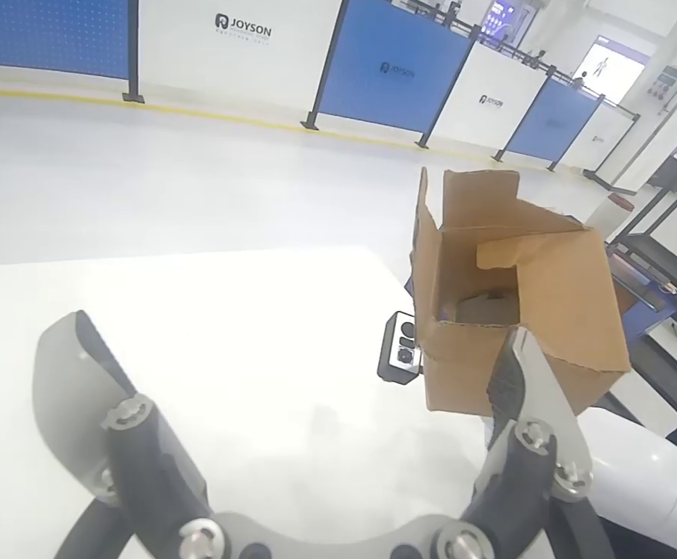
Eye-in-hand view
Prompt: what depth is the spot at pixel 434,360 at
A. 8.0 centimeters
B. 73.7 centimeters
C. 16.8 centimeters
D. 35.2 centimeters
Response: C

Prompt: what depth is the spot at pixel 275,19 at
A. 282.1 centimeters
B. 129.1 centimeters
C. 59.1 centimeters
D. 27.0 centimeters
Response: A

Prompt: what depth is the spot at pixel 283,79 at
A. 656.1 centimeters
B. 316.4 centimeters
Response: B

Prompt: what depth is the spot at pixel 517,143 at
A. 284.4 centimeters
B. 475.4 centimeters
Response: B

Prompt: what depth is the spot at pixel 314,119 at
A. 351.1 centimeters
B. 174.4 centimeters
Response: A

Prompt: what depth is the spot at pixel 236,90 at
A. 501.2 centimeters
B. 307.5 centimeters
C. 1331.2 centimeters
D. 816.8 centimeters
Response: B

